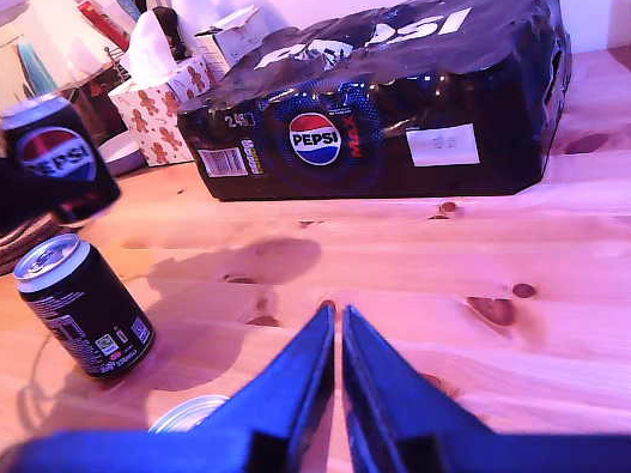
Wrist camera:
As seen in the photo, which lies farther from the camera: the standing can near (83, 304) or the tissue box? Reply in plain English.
Probably the tissue box.
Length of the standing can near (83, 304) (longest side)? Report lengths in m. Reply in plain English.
I'd guess 0.128 m.
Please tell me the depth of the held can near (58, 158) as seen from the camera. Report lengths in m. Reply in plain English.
0.473 m.
